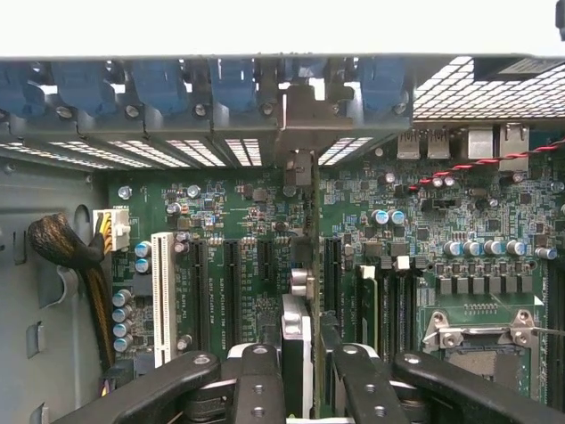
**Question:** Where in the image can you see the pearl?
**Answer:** Not in view.

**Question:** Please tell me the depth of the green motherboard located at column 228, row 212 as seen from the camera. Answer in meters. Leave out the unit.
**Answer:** 0.215

